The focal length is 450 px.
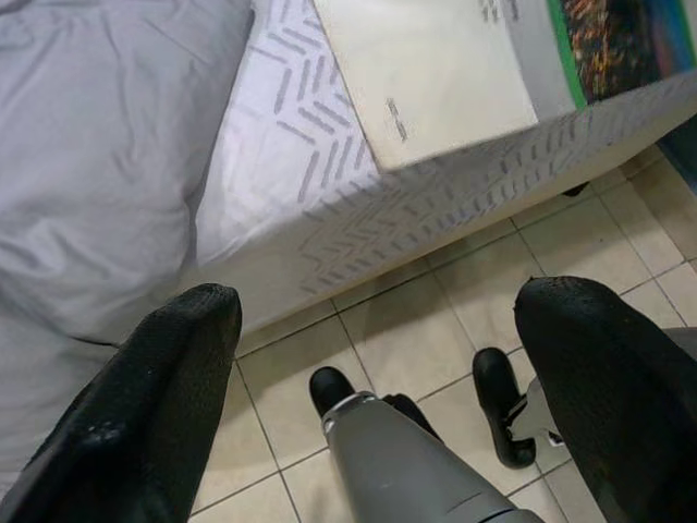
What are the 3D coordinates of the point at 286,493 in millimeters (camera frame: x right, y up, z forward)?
(-96, -343, 645)

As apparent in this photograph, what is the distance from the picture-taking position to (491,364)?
685 millimetres

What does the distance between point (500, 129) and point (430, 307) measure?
420 millimetres

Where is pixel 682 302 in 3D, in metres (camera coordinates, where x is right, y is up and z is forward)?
(0.608, -0.075, 0.795)

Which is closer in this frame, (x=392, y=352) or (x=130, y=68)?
(x=130, y=68)

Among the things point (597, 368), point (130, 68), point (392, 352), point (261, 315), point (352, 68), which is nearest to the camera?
point (597, 368)

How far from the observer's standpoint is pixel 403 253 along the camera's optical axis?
58.8 cm

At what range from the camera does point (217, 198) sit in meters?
0.311

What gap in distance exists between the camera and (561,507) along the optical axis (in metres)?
0.667

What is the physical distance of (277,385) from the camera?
682mm

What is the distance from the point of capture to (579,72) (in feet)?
1.192

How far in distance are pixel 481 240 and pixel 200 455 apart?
748mm

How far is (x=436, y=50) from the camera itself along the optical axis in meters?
0.343

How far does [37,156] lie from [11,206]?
0.033 meters

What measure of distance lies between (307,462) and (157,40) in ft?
1.925

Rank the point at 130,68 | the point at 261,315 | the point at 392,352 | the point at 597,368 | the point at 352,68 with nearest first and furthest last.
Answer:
the point at 597,368 < the point at 130,68 < the point at 352,68 < the point at 261,315 < the point at 392,352

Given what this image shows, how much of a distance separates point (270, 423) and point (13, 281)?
0.483 meters

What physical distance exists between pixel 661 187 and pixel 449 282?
1.521 feet

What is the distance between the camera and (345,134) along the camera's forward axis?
1.092ft

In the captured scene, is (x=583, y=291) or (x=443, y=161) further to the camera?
(x=443, y=161)

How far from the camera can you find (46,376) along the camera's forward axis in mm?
273

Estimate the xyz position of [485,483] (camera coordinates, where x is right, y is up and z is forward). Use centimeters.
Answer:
(6.3, -10.5, 20.6)

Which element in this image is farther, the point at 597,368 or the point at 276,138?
the point at 276,138
